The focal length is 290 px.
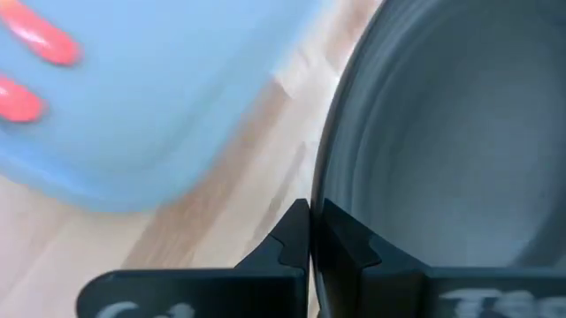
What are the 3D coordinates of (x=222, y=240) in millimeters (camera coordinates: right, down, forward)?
(-55, 68, 249)

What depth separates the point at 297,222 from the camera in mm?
83

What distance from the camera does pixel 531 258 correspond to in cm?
15.3

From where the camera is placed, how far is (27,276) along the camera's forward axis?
0.541 ft

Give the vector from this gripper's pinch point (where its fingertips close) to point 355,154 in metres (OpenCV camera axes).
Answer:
(0.019, -0.022, 0.009)

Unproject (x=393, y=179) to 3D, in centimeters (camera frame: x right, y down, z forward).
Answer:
(4.9, 0.8, 13.0)

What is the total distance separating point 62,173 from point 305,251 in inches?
6.43

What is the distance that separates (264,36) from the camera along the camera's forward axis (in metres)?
0.260

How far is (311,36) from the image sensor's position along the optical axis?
12.28 inches

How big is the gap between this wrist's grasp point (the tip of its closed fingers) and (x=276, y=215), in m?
0.183

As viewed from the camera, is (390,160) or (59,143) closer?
(390,160)

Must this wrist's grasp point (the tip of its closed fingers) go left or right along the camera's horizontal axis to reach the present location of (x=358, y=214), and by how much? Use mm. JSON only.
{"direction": "right", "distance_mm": 22}

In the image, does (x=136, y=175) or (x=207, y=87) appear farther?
(x=207, y=87)

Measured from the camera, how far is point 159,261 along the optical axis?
0.702ft

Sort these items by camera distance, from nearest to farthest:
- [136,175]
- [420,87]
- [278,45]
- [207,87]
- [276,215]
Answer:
[420,87], [136,175], [207,87], [278,45], [276,215]

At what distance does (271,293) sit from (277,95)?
0.854 feet

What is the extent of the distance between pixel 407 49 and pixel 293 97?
0.191 meters

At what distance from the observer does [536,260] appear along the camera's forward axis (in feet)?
0.502

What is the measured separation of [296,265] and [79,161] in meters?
0.175

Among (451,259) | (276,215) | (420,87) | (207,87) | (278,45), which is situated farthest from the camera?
(276,215)

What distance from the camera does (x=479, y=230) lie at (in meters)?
0.147

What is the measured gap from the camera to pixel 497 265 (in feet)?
0.497

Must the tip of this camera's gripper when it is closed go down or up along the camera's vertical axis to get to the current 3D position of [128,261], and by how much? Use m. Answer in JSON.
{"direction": "down", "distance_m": 0.050}

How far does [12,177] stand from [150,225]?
0.275ft

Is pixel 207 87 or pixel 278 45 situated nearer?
pixel 207 87

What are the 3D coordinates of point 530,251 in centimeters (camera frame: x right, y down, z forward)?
(13.2, 4.8, 15.4)

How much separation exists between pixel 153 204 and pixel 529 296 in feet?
0.631
